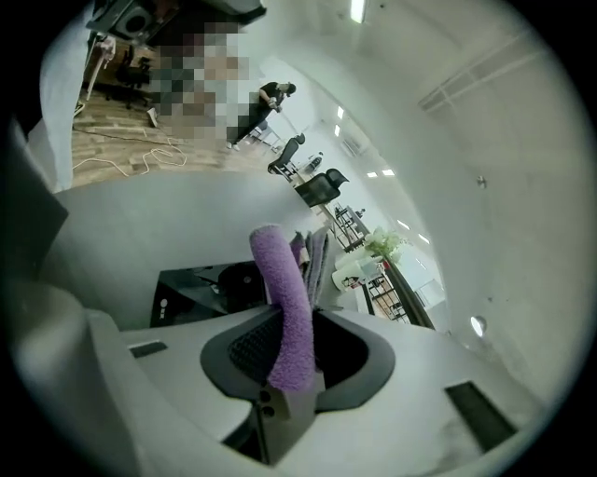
farther from lens, pixel 418,284 or pixel 359,277: pixel 418,284
pixel 399,132 distance from lens: 1.89 meters
real distance pixel 304,186 to pixel 397,167: 2.05 meters
lens-to-pixel 282,165 distance: 2.24 meters
depth at pixel 304,186: 1.61 meters
distance from camera to pixel 397,167: 2.22 meters
pixel 381,139 distance from viewpoint: 2.09 meters
